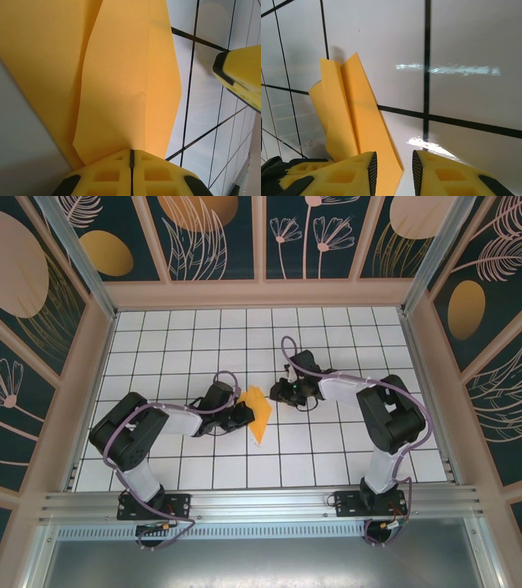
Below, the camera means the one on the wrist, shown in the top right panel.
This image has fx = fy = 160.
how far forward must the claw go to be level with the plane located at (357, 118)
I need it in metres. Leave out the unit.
0.051
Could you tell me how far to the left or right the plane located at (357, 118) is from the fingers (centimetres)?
left: 3.2
